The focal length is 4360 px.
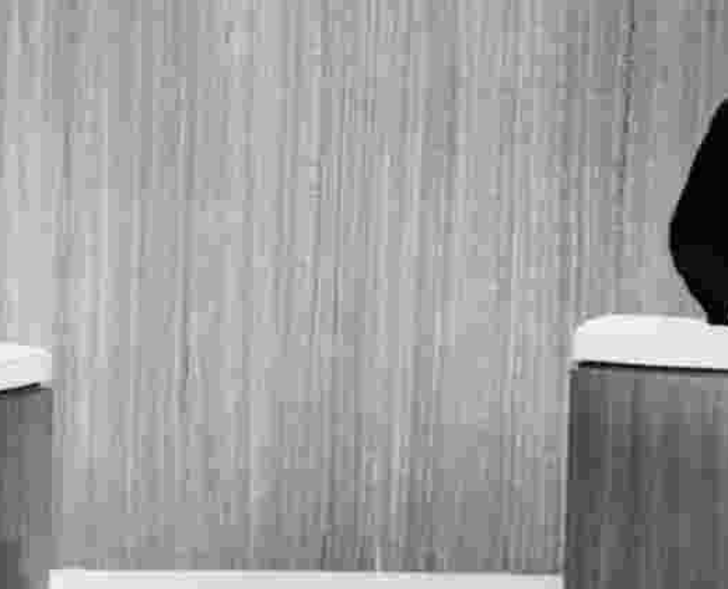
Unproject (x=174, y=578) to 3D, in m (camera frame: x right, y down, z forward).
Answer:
(-0.46, 0.69, 10.60)

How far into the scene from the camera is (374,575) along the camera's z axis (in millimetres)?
10673

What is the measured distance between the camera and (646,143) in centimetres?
1059

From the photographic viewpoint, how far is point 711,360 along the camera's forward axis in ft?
26.2

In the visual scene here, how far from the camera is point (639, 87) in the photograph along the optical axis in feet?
34.7

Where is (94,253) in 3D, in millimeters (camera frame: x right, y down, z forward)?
(-655, -99, 10605)

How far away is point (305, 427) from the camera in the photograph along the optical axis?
35.1ft

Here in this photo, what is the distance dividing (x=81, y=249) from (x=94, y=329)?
7.8 inches

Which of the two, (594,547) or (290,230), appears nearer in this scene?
(594,547)

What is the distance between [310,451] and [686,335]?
2.80 meters

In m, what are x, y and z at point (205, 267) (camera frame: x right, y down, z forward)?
(-0.39, -0.06, 10.63)

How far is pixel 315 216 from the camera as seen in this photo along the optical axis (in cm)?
1063

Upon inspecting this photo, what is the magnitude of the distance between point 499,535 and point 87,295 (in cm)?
117

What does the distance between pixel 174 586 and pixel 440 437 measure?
0.76m

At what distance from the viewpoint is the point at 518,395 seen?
10693 mm

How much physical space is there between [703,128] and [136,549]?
172 centimetres

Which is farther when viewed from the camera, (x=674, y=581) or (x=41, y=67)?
(x=41, y=67)

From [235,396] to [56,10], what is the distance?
3.42 ft

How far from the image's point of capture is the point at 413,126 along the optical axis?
1060cm

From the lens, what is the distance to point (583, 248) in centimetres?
1065

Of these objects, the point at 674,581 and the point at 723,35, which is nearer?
the point at 674,581
